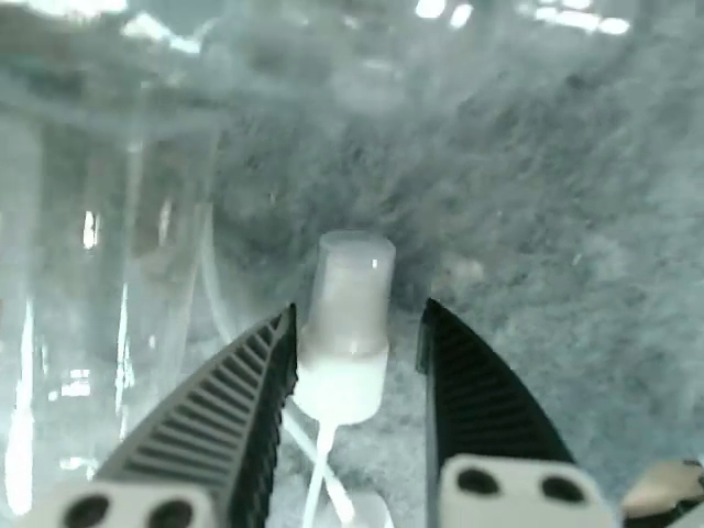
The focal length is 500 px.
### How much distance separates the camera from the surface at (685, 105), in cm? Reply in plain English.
It's about 11.3 cm away.

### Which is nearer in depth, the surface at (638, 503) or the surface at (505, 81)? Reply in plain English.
The surface at (505, 81) is closest.

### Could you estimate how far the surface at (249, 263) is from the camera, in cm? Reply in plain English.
The depth is 13.0 cm.

